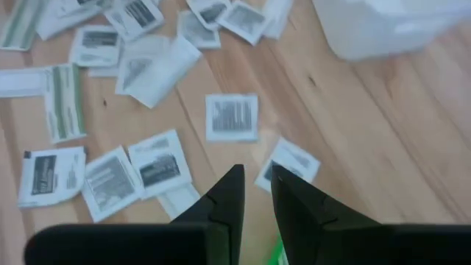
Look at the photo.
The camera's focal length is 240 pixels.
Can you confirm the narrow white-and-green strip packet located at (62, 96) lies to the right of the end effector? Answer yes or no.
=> No
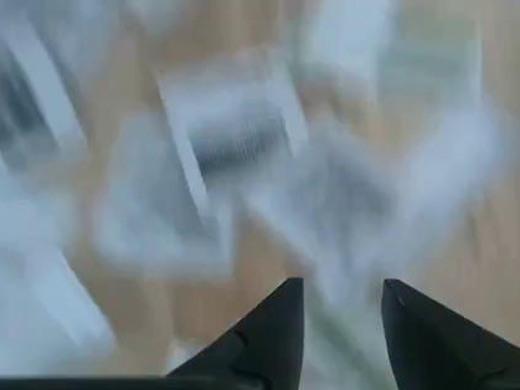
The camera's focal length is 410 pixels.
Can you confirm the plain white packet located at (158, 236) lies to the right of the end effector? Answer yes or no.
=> No
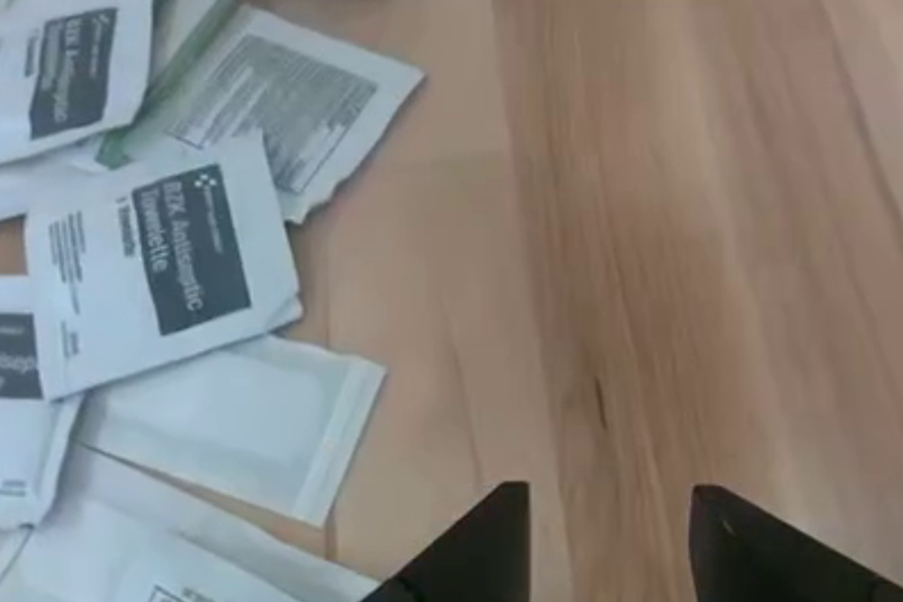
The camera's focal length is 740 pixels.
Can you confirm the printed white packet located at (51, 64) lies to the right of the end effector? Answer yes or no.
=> No
